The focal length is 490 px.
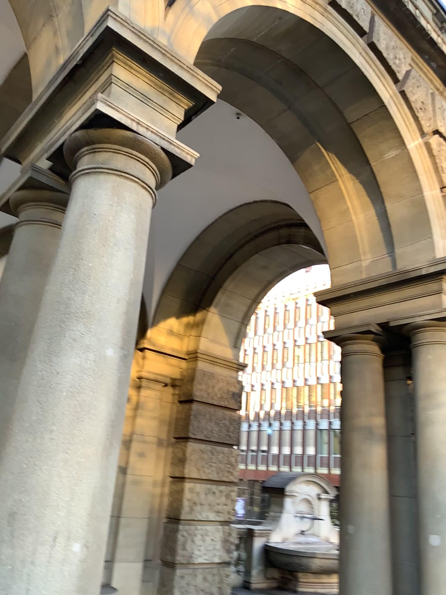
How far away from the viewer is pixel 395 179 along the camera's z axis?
13.9 ft

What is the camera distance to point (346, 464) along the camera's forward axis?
13.2ft

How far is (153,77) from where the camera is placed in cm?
222

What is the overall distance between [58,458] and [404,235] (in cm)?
353

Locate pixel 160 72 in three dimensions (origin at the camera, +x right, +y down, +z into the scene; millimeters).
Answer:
(-279, -989, 2229)

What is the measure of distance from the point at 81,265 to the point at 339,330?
3.11 meters

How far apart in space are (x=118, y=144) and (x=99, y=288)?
650mm

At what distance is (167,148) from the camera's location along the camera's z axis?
2176mm

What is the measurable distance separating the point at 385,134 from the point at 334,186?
2.26ft

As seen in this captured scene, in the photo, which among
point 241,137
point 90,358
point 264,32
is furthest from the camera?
point 241,137

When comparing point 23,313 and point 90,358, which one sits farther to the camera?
point 23,313

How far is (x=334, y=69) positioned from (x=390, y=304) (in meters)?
1.95

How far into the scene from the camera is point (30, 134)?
106 inches

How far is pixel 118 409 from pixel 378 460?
9.34 ft

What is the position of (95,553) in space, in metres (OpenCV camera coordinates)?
(-0.41, 0.85, 1.60)

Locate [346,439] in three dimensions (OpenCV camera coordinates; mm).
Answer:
(1026, 1224, 4082)

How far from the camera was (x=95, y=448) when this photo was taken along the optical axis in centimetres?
167

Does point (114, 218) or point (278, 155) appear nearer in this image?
point (114, 218)

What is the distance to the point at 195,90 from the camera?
7.56 ft

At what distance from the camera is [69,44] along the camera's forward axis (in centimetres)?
286

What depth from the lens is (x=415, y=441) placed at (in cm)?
432

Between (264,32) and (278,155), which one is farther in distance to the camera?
(278,155)

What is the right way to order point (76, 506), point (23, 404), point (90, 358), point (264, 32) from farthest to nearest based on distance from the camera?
point (264, 32), point (23, 404), point (90, 358), point (76, 506)
